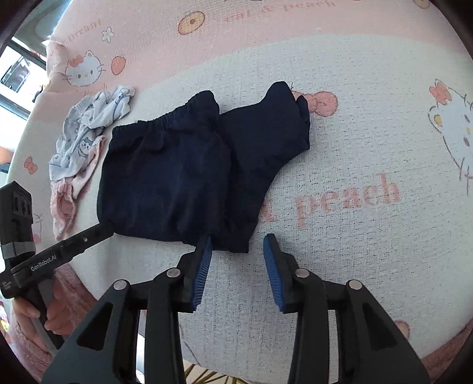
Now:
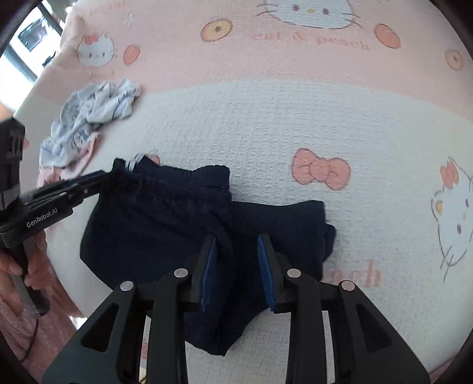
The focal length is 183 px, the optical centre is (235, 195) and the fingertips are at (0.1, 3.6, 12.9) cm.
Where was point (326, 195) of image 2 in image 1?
[319, 122]
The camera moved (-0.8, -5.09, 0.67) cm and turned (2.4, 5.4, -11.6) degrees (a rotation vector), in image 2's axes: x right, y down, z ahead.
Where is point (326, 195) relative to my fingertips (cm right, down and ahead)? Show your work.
Match in image 1: (319, 122)
Lens distortion: too large to triangulate
Estimated depth ≈ 16.7 cm
Right of the camera ≈ 9.2 cm
Down from the camera ≈ 0.0 cm
Offset = (right, down, depth) − fingertips = (9.2, 0.0, 16.7) − (0.1, 3.6, 12.9) = (9.1, -3.6, 3.8) cm
Is that point where the fingertips would close? no
